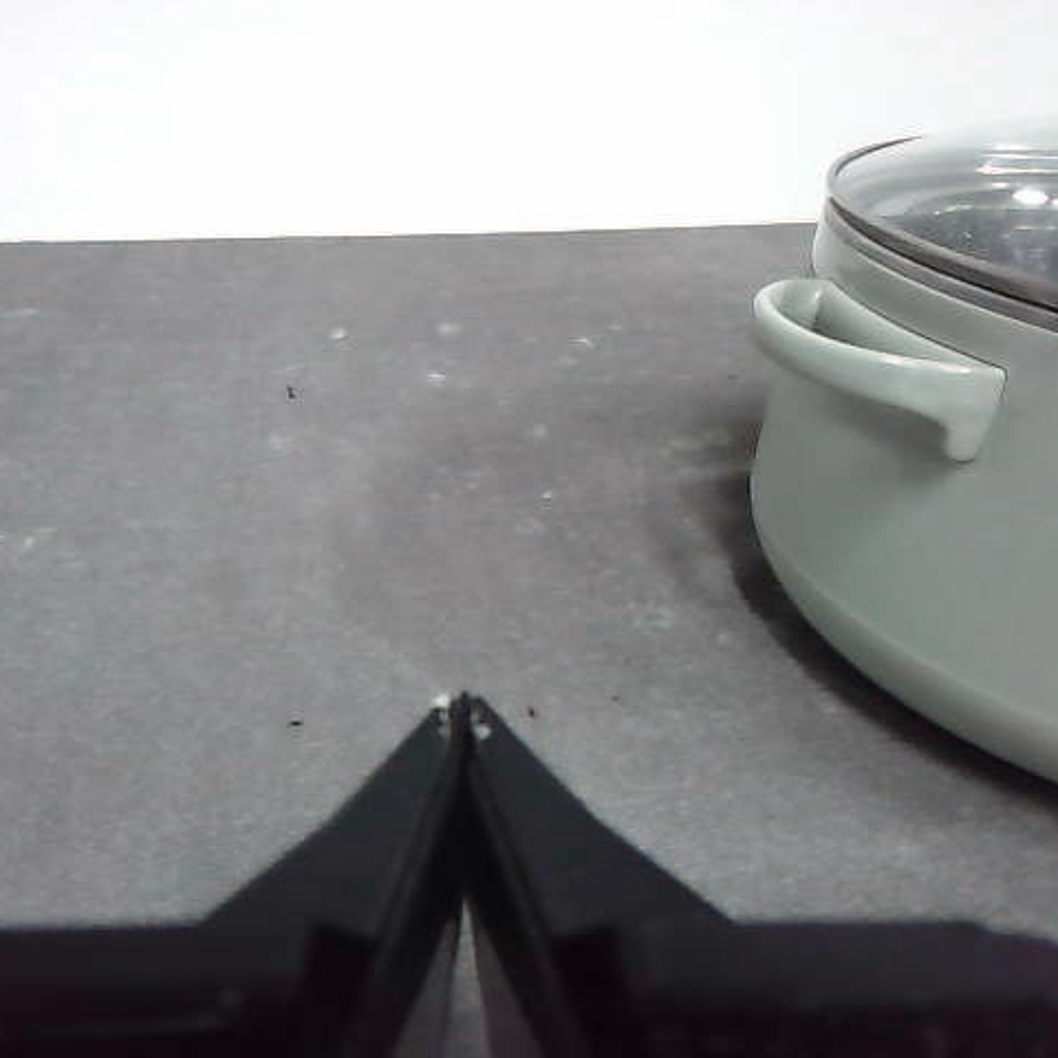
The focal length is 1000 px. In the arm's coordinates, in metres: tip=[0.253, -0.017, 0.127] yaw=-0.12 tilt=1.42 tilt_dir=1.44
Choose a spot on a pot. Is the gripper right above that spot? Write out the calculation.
Pot: pixel (975, 532)
Where the gripper would land: below the picture
Gap right in the picture ≈ 0.132 m
Gap up in the picture ≈ 0.119 m
Picture right, in the arm's axes = (cos(yaw), sin(yaw)) = (cos(-0.12), sin(-0.12)) = (0.993, -0.120)
Picture up, in the arm's axes = (-sin(yaw), cos(yaw)) = (0.120, 0.993)
Move = gap right · picture right + gap up · picture up = 0.132 · (0.993, -0.120) + 0.119 · (0.120, 0.993) = (0.145, 0.102) m
Goal = tip + move = (0.253, -0.017) + (0.145, 0.102) = (0.398, 0.085) m
Distance to move = √(0.145² + 0.102²) = 0.177 m
Lined up (within 0.02 m)? 0.177 ≥ 0.02, so no
